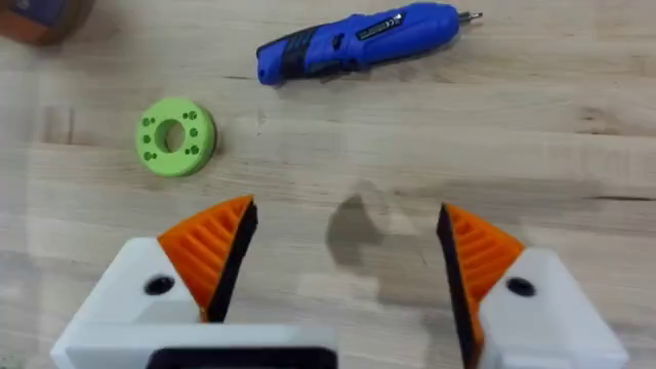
Straight-line distance, point (379, 130) to the blue screwdriver @ (354, 44): 3.5 inches.
The real-world distance between point (216, 92) and point (466, 89) is approximately 10.8 inches.
In camera coordinates, the blue screwdriver @ (354, 44) has a depth of 14.2 inches.
Along the camera's viewing axis, point (216, 92) is 17.0 inches out.
The real-world distance between point (588, 267) and point (269, 180) is approximately 12.7 inches.
